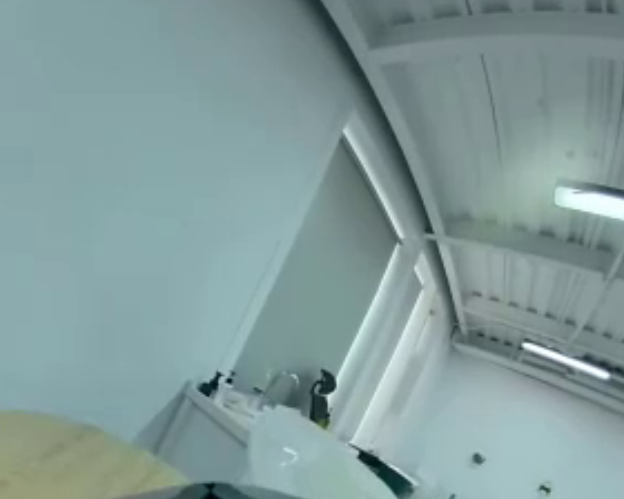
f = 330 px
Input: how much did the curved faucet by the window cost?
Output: i can't tell what the faucet cost from a photo.
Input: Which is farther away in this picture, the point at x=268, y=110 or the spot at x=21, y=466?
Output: the point at x=268, y=110
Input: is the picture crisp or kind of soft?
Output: it's fairly soft and blurry, without much fine detail.
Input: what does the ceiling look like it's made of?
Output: painted corrugated metal, it seems
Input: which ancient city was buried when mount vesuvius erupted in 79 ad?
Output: pompeii was buried by that eruption, along with nearby towns like herculaneum.
